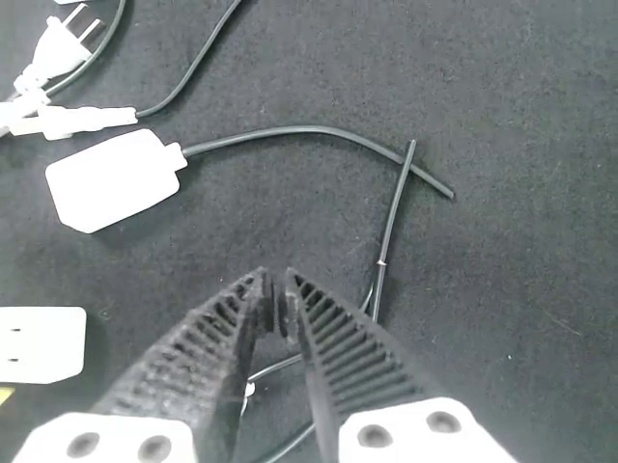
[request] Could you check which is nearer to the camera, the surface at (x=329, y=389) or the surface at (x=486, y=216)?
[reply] surface at (x=329, y=389)
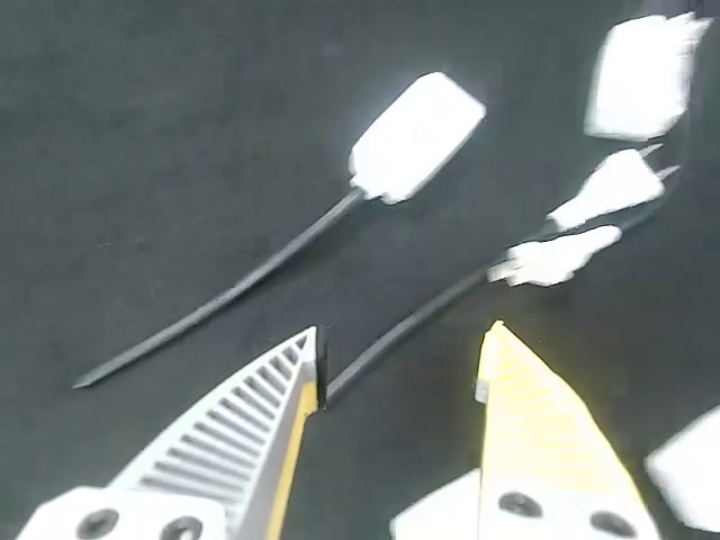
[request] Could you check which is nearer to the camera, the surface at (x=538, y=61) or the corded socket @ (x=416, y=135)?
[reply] corded socket @ (x=416, y=135)
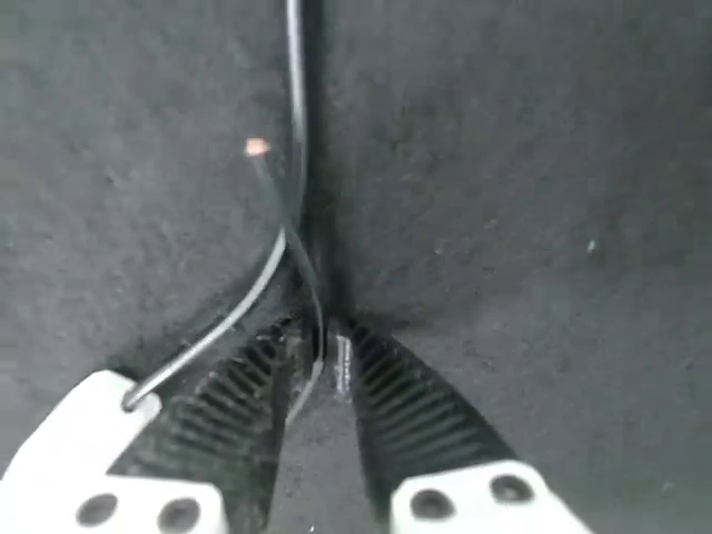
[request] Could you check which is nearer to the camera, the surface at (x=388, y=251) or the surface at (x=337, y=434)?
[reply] surface at (x=388, y=251)
